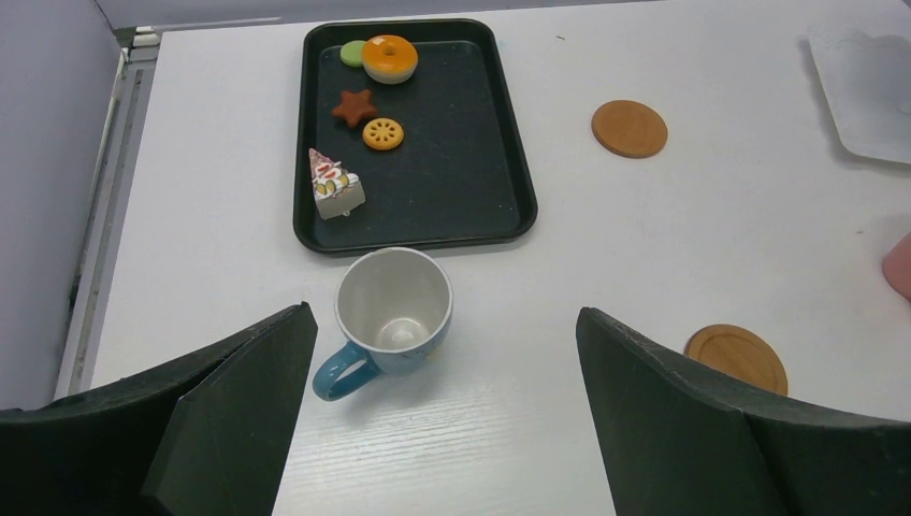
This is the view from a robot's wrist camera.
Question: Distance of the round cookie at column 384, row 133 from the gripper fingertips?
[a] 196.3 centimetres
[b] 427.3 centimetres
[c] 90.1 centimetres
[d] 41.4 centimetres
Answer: d

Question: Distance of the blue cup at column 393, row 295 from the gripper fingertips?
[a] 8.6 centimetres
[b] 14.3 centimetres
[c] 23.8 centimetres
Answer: c

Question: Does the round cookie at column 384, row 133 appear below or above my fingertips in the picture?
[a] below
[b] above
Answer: b

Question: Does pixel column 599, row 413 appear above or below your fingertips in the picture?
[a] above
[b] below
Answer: b

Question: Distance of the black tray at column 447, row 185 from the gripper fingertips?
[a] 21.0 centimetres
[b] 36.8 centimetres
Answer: b

